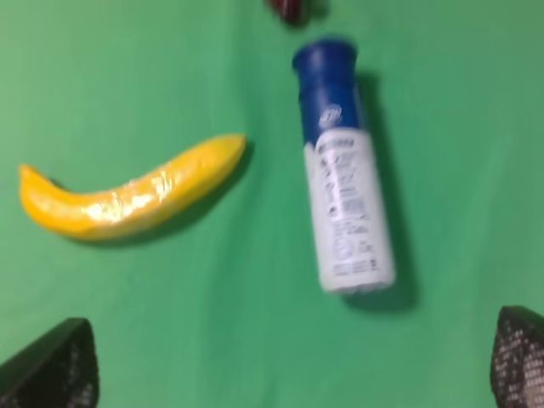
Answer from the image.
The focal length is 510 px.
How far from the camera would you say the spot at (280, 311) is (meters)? That's 0.356 meters.
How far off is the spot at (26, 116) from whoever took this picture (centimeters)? Maybe 43.0 centimeters.
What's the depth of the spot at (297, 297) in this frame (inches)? Maybe 14.0 inches.
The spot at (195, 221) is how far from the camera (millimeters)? Its depth is about 382 millimeters.
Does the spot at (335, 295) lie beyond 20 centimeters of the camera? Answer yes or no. Yes.
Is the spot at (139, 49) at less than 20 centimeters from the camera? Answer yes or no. No.
